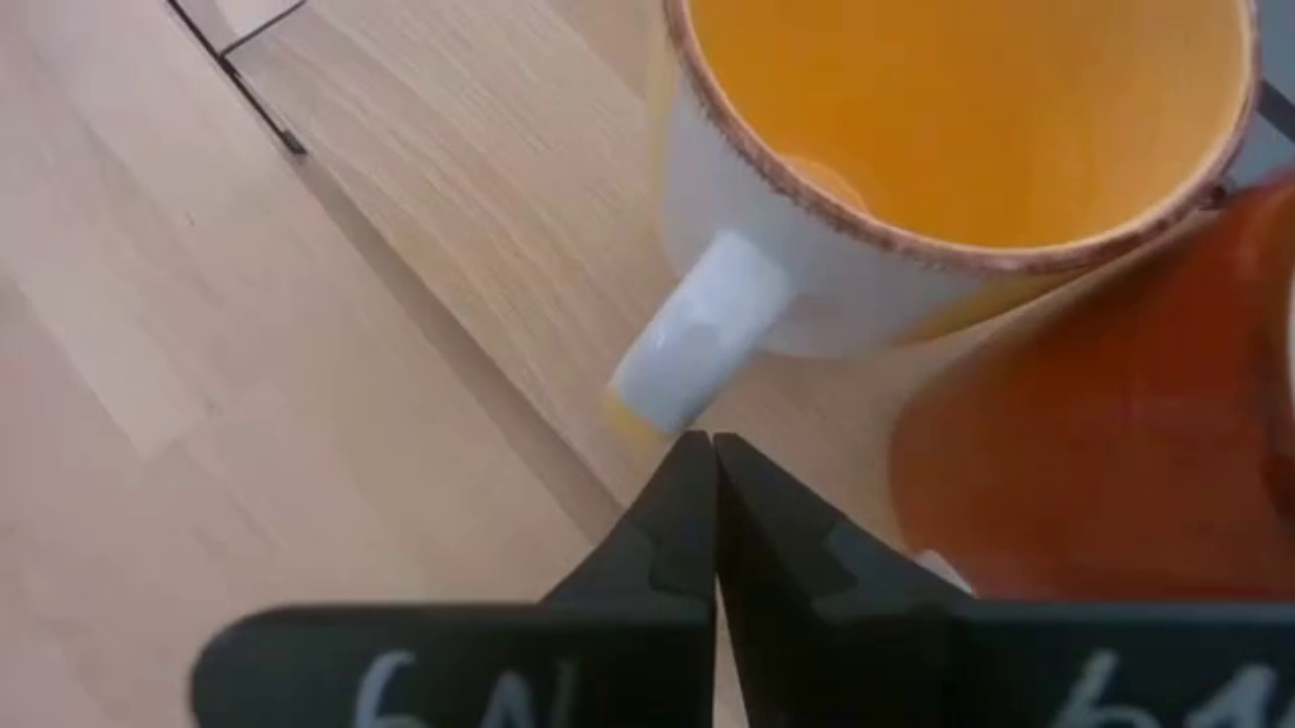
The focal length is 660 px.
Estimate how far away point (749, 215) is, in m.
0.095
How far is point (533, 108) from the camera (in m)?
0.199
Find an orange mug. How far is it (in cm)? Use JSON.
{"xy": [1095, 443], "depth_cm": 9.0}
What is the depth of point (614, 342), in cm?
18.4
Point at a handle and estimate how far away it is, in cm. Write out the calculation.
Location: (735, 294)
Edges: (639, 417), (767, 252)
Size in the image = √((767 - 639)² + (417 - 252)²) = 209 px
True size ≈ 3.5 cm
Depth = focal length × true size / size in the image = 660 × 3.5 / 209 = 11.1 cm
